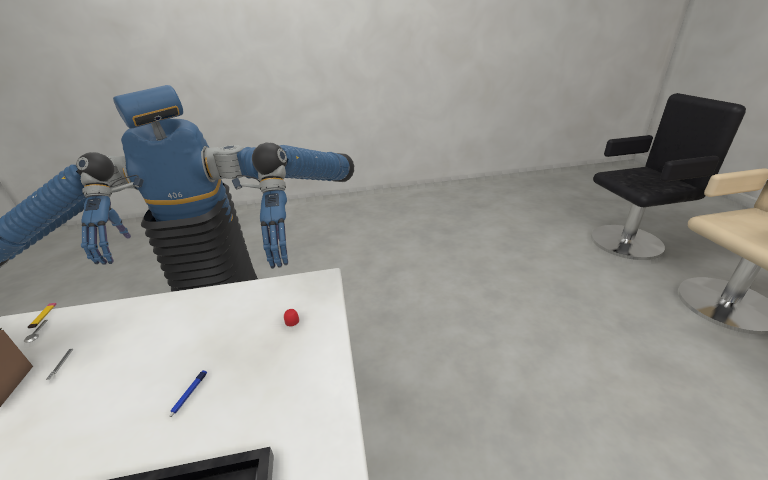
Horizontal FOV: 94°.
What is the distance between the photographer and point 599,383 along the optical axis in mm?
1748

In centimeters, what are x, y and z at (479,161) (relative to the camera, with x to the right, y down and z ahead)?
(105.6, -86.8, 398.1)

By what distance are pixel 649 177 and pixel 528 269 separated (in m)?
1.073

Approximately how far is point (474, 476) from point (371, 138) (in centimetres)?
299.7

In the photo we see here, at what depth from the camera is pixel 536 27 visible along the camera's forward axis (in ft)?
11.124

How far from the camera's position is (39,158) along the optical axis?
10.486ft

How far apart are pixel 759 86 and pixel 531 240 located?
7.875 feet

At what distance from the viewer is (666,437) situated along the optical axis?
151.3 centimetres

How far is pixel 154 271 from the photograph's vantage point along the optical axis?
2768mm

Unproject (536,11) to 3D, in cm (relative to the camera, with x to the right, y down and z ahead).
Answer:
(140.7, -210.8, 332.1)

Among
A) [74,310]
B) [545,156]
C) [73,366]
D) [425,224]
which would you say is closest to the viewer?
[73,366]

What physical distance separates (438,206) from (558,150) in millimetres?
1718

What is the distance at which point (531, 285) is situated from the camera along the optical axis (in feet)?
7.889

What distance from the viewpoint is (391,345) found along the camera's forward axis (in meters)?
2.018

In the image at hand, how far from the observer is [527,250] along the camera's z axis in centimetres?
276.3

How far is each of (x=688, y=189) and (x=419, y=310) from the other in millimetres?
1934

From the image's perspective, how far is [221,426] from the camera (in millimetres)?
821

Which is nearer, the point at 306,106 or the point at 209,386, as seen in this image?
the point at 209,386

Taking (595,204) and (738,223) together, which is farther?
(595,204)

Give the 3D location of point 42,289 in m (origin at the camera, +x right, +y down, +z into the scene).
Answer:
(-2.503, 0.363, 2.639)

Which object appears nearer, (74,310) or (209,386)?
(209,386)

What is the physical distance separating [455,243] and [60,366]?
242.8 cm

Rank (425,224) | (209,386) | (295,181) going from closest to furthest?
(209,386), (425,224), (295,181)
